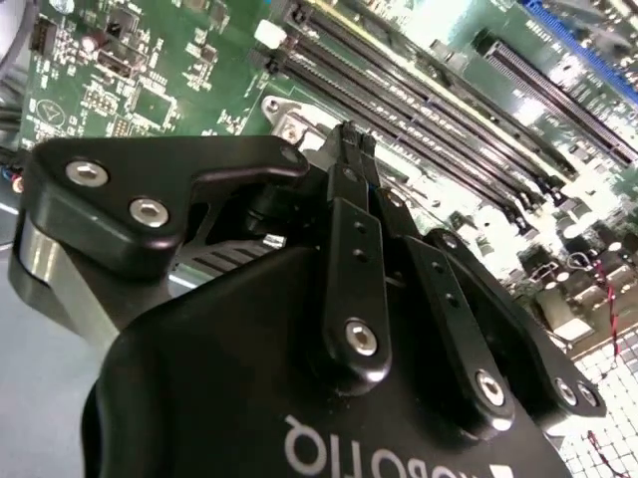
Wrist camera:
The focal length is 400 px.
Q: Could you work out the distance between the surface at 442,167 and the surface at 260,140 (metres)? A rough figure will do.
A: 0.10 m
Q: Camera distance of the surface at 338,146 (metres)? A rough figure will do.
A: 0.15 m
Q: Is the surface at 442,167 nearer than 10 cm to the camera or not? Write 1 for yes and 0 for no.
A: 0
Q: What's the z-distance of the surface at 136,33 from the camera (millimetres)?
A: 156 mm
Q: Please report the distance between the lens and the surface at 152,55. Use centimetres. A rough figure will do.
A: 16 cm
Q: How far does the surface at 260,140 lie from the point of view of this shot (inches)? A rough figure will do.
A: 5 in
